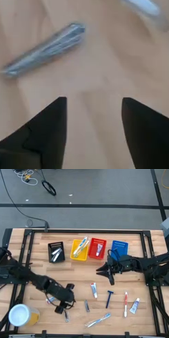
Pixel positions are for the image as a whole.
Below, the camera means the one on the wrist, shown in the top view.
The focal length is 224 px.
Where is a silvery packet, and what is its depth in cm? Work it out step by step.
Location: (44, 50)
Edge pixels: (7, 76), (85, 26)
Apparent size = √((85 − 7)² + (76 − 26)²) = 93 px
Real size ≈ 8.1 cm
Depth = focal length × real size / apparent size = 224 × 8.1 / 93 = 19.5 cm
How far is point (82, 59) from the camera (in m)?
0.207
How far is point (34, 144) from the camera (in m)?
0.063
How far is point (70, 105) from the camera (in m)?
0.186
